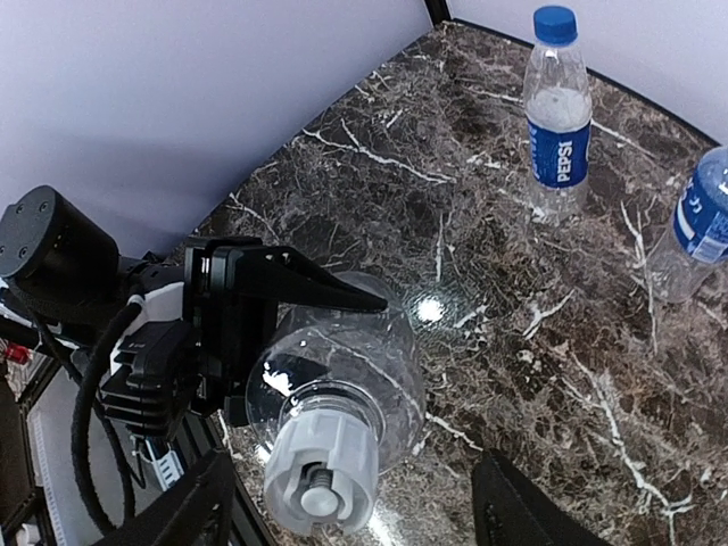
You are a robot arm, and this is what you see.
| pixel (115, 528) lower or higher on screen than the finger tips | lower |
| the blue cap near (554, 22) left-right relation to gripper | right |
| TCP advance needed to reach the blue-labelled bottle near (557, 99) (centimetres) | 20.9 |
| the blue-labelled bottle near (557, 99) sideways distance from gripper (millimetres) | 149 to the right |
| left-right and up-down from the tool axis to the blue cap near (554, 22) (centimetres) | 13.0 to the right, 15.2 up |
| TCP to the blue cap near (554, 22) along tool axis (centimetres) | 18.5 |
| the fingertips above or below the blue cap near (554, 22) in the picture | below |
